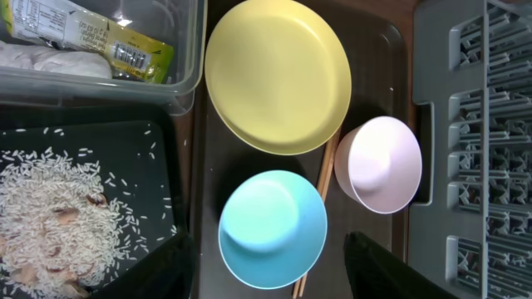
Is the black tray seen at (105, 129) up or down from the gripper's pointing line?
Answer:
Move down.
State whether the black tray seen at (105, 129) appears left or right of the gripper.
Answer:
I'm going with left.
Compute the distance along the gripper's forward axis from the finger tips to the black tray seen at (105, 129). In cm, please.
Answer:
Approximately 17.3 centimeters.
